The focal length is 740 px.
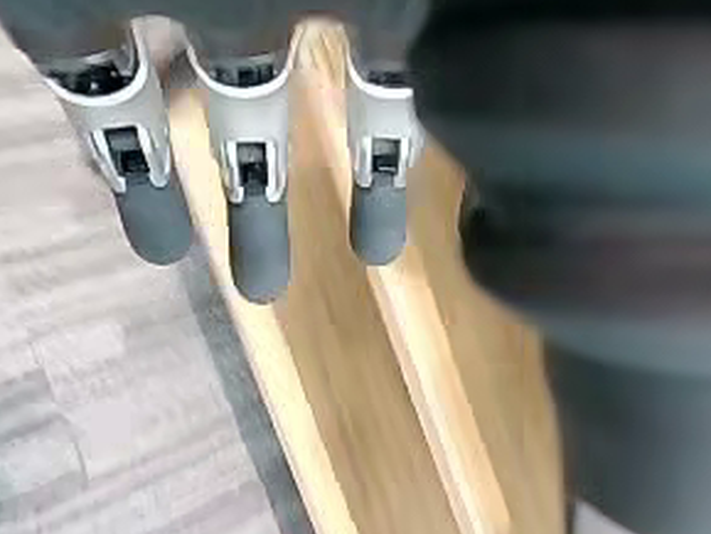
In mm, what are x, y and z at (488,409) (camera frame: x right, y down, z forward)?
(82, 88, 455)

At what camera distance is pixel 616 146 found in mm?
56

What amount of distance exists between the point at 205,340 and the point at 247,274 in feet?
1.713

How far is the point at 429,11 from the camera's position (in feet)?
0.213

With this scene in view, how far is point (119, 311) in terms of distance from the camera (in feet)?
2.062

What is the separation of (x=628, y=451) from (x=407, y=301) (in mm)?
377

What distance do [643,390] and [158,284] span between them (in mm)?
623

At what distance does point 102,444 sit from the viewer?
589mm

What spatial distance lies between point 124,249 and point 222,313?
10.6 centimetres

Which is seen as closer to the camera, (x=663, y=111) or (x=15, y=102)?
(x=663, y=111)

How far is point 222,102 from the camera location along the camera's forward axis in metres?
0.131

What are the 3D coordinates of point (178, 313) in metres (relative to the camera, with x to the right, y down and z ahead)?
(-0.159, 0.043, 0.662)

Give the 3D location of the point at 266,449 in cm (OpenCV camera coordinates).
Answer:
(-8.3, 17.2, 68.3)

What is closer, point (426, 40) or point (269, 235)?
point (426, 40)

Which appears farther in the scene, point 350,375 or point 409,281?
point 350,375

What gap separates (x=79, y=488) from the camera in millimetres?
568

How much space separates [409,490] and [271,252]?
51.7 cm

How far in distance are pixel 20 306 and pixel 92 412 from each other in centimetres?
10.1

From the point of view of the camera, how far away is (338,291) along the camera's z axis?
63.7 cm

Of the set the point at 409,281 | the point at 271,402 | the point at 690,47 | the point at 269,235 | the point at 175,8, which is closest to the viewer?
the point at 690,47

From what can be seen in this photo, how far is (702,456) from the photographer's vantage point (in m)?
0.068

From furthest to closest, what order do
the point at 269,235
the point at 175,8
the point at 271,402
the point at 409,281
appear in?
1. the point at 271,402
2. the point at 409,281
3. the point at 269,235
4. the point at 175,8

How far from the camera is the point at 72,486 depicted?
1.857 ft
